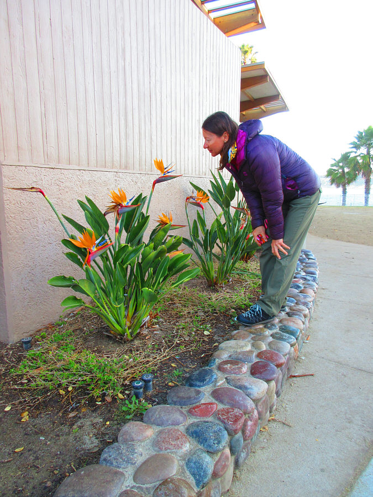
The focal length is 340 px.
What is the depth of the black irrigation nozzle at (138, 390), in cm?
153.2
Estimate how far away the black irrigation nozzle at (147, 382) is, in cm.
159.5
